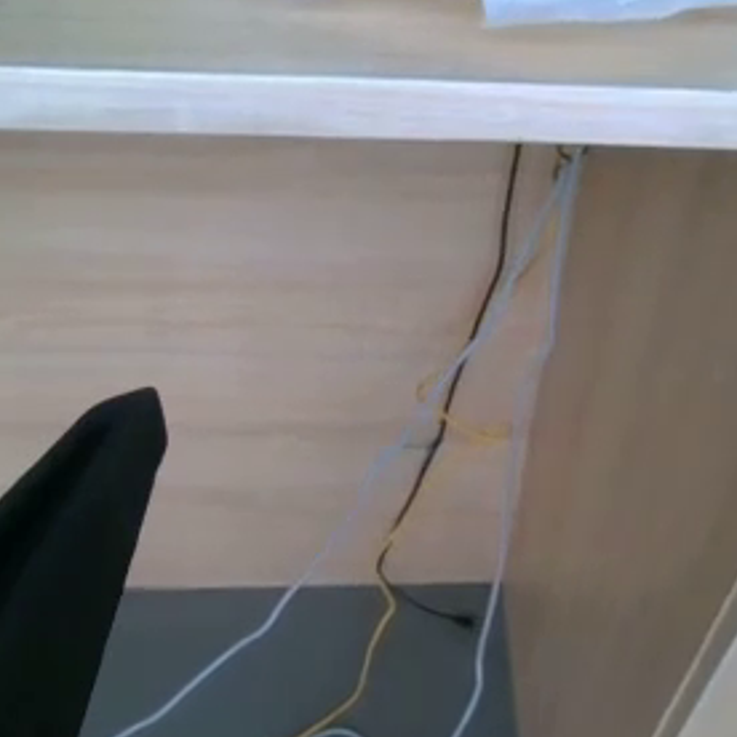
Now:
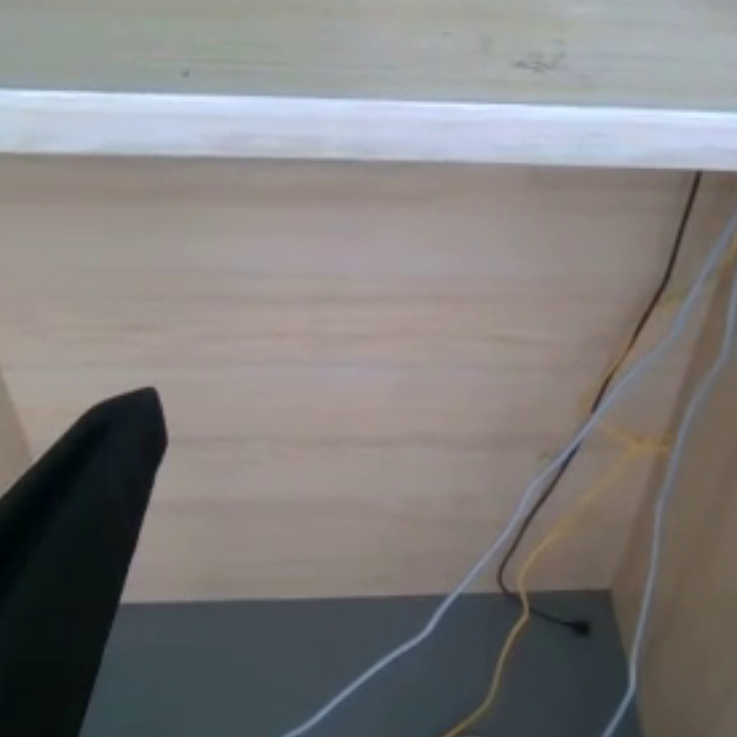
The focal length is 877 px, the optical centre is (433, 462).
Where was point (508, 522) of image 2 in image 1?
[382, 512]
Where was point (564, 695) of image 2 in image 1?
[438, 689]
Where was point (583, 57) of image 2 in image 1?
[0, 12]
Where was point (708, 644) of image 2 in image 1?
[551, 639]
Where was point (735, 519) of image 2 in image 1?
[567, 511]
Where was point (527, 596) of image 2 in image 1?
[412, 589]
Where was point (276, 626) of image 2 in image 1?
[155, 613]
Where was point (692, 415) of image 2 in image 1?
[542, 405]
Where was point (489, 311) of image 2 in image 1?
[326, 297]
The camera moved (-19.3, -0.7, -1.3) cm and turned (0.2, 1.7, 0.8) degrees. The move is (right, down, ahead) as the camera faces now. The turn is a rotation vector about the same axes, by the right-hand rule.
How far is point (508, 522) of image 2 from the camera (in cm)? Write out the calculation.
Match in image 1: (382, 512)
Lens distortion: small
With the camera's turn undone = (382, 512) rotated by (-0.2, -1.7, -0.8) degrees = (357, 516)
Shift in x = 357 − 508 = -151 px
Pixels from centre = 357 − 433 = -76 px
Depth = (focal length × move right − pixels from centre × move ahead) / shift = (877 × (-19.3) − (-76) × (-1.3)) / (-151) = (-16926.1 − 98.8) / (-151) = -17024.9 / (-151) = 112.7 cm
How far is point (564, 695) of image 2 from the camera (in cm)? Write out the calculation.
Match in image 1: (438, 689)
Lens distortion: small
With the camera's turn undone = (438, 689) rotated by (-0.2, -1.7, -0.8) degrees = (415, 692)
Shift in x = 415 − 564 = -149 px
Pixels from centre = 415 − 433 = -18 px
Depth = (focal length × move right − pixels from centre × move ahead) / shift = (877 × (-19.3) − (-18) × (-1.3)) / (-149) = (-16926.1 − 23.4) / (-149) = -16949.5 / (-149) = 113.8 cm
